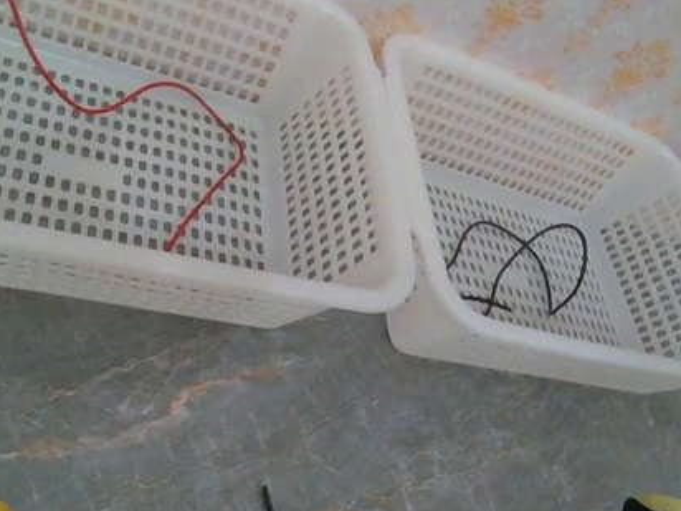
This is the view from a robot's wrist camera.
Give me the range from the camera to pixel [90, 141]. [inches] 16.9 inches
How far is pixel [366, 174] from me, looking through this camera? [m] 0.418 metres
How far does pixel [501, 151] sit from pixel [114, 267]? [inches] 16.7 inches
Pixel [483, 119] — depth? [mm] 581 millimetres
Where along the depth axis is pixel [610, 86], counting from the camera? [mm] 594 millimetres
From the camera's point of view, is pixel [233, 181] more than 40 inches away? no
